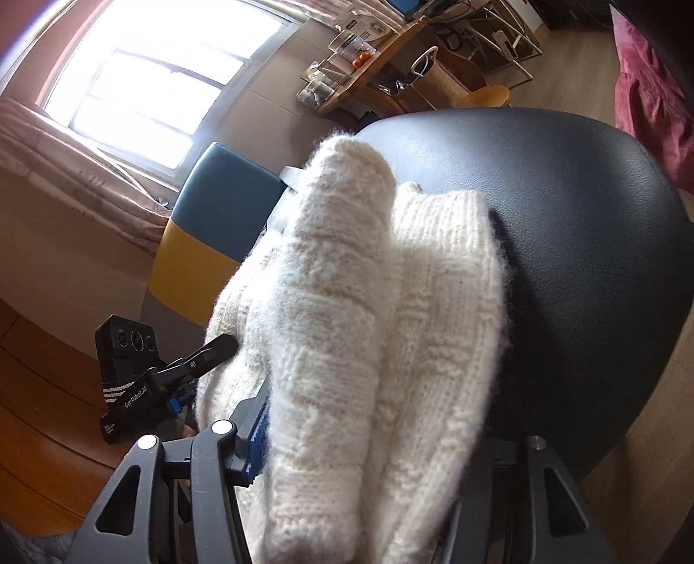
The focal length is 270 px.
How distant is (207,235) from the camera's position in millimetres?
988

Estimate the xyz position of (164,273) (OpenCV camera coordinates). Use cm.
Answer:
(-81.3, -13.3, 103.2)

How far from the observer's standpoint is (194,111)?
0.948 metres

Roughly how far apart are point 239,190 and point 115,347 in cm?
92.5

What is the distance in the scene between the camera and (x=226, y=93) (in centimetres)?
93.2

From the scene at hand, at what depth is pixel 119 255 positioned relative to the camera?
1.098m

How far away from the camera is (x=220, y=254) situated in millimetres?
1025

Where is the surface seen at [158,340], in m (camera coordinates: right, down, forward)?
(-0.974, 0.202, 1.179)

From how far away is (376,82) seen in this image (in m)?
0.667

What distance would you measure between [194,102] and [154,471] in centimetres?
154.4

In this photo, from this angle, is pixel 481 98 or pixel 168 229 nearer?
pixel 481 98

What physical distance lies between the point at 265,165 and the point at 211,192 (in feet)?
1.157

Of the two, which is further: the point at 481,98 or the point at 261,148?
the point at 261,148

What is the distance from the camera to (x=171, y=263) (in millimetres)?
1016

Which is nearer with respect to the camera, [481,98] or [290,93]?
[481,98]

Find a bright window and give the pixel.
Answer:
(143, 87)

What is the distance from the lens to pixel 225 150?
87.7 centimetres

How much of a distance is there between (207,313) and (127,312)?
0.705 metres
